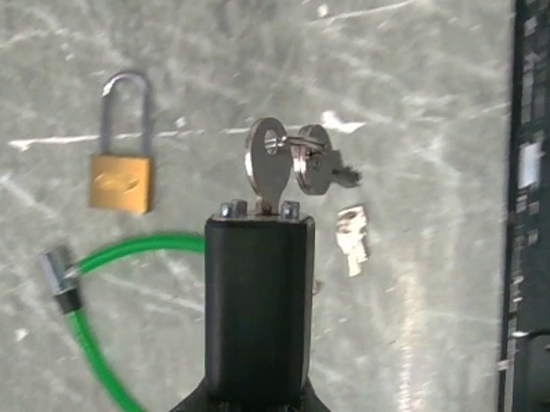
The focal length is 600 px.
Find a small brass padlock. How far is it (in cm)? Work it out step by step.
Position in the image: (119, 172)
Edge pixels: (119, 209), (125, 71)
Size in the image = √((125 - 119)² + (209 - 71)²) = 138 px
Physical size ≈ 11.6 cm
Distance = focal length × physical size / size in the image = 600 × 11.6 / 138 = 50.4 cm
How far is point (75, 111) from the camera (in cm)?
52.0
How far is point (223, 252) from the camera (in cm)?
9.6
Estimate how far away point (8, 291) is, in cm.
56.9
